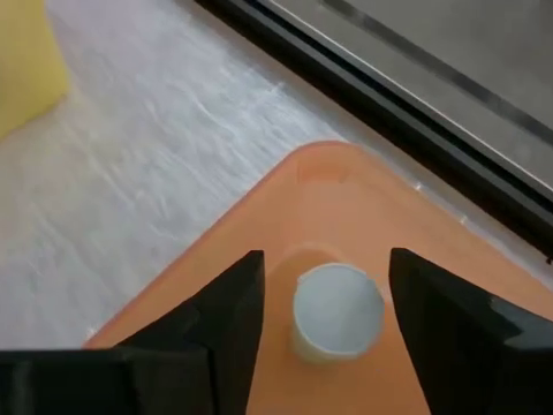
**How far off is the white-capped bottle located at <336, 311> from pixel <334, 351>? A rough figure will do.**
about 1 cm

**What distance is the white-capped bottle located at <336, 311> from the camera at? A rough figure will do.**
about 11 cm

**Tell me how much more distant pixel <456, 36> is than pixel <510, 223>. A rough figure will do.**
about 8 cm

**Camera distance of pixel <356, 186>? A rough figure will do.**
about 20 cm

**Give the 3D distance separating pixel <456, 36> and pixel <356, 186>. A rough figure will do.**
about 16 cm

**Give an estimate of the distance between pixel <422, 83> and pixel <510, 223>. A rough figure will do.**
about 11 cm

